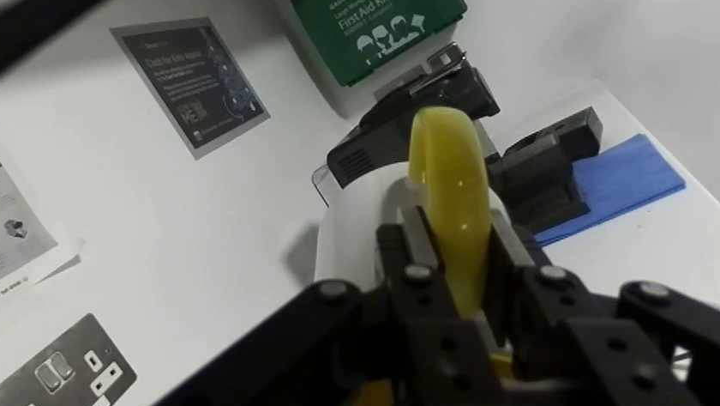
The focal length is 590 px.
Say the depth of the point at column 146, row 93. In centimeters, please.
83.7 centimeters

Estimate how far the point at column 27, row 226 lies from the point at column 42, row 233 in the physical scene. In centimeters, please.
1.7 centimeters

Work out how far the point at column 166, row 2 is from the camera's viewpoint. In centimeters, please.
100.3 centimeters

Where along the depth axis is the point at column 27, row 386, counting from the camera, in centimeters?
50.7 centimeters

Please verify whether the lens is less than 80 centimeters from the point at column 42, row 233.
Yes

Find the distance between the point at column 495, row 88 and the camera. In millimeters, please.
1407 millimeters

